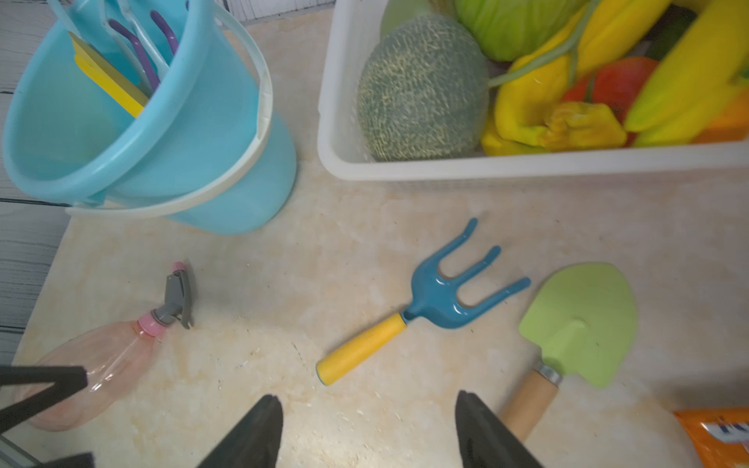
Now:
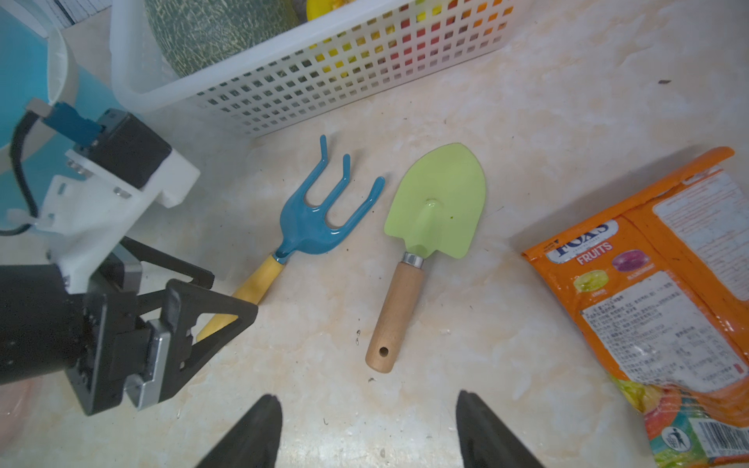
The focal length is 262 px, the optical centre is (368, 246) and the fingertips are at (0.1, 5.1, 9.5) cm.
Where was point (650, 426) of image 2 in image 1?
out of view
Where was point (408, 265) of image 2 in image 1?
[544, 378]
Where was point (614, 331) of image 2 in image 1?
out of view
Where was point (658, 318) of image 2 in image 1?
out of view
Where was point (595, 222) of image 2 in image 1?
out of view
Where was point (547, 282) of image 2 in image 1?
[695, 448]
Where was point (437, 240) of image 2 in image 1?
[578, 361]
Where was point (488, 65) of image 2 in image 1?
[661, 195]
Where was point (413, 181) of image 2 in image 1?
[560, 291]
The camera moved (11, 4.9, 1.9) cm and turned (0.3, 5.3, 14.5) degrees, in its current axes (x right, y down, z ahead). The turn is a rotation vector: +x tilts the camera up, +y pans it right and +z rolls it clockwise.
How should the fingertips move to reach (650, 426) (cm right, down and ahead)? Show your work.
Same point in image 1: out of view, so can't triangulate
Depth by eye ≈ 15.4 cm
Right of the camera ≈ 16.7 cm
Down from the camera ≈ 9.8 cm
From the fingertips = (right, down, depth) - fingertips = (16.7, 9.8, 15.4) - (0.1, 5.1, 9.5) = (16.6, 4.7, 5.9) cm
Between the fingers? no
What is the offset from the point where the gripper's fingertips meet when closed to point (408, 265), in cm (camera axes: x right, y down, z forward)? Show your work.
Same point in image 1: (544, 378)
Lens distortion: small
Without the rotation = (544, 378) rotated by (-0.3, -5.3, -14.5) degrees = (537, 329)
Disparity in x = 537 - 408 = 129 px
Pixels from centre = 537 - 368 = 169 px
Depth = (focal length * move right - pixels from centre * move ahead) / disparity = (262 * 11 - 169 * 1.9) / 129 = (2882 - 321.1) / 129 = 2560.9 / 129 = 19.9 cm
Right of the camera = (x - centre x) * depth / focal length = (408 - 368) * 19.9 / 262 = 3.0 cm
Down from the camera = (y - centre y) * depth / focal length = (265 - 246) * 19.9 / 262 = 1.4 cm
From the fingertips = (right, down, depth) - fingertips = (3.0, 1.4, 19.9) - (0.1, 5.1, 9.5) = (2.9, -3.7, 10.4) cm
Between the fingers? no
